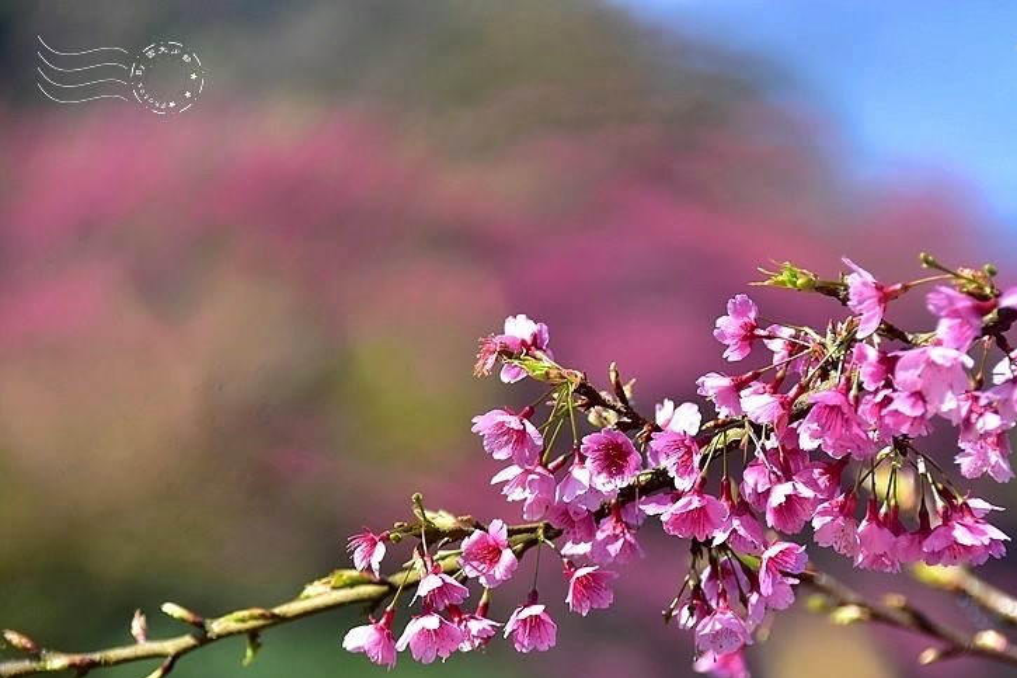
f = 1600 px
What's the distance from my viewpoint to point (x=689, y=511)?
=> ~52.8 cm
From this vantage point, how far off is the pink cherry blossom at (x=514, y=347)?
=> ~54.0 cm
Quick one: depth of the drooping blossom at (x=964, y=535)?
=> ~53.7 cm
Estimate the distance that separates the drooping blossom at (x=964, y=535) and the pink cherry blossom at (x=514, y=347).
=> ~16.4 cm
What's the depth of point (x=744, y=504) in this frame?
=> ~53.3 cm
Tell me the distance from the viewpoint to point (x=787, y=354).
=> ~53.9 cm
